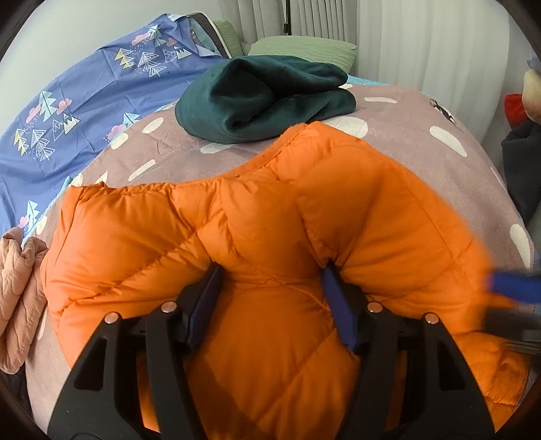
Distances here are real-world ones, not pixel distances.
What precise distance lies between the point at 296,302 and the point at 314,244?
0.03 meters

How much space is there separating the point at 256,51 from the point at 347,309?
1.13 m

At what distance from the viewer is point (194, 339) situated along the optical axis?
0.07m

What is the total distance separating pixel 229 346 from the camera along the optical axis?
7.8cm

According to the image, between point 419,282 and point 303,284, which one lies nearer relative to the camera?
point 419,282

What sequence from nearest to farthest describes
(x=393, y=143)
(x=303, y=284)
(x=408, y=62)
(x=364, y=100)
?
(x=303, y=284) < (x=393, y=143) < (x=364, y=100) < (x=408, y=62)

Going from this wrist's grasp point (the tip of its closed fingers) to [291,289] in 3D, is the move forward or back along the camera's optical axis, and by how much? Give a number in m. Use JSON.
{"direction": "back", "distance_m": 0.024}

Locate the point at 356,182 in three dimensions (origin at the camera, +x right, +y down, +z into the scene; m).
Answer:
(0.047, -0.016, 0.102)

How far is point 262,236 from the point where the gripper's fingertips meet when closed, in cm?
3.6

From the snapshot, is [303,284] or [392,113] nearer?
[303,284]

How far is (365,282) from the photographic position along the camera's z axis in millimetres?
92

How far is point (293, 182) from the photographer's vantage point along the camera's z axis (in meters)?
0.12

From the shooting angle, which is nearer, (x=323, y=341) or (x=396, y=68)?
(x=323, y=341)

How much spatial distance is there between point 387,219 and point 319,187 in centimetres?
4.0

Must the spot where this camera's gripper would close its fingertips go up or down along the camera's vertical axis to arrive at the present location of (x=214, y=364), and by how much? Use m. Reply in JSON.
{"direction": "down", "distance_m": 0.032}

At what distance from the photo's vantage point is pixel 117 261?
0.306 ft

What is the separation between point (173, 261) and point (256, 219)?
0.175 feet

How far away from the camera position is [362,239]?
0.320ft

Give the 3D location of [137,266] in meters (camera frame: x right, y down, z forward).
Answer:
(-0.074, 0.031, 0.097)

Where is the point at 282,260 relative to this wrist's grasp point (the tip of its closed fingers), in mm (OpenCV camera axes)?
(8, -10, -26)

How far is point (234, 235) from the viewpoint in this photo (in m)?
0.11

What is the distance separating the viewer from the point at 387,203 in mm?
97

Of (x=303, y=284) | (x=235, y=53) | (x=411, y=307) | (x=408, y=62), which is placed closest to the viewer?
(x=411, y=307)

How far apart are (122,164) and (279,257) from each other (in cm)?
48.6

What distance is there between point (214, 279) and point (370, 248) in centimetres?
8.1

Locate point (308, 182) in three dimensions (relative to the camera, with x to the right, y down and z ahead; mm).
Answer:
(22, -16, 110)

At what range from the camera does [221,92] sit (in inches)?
8.45
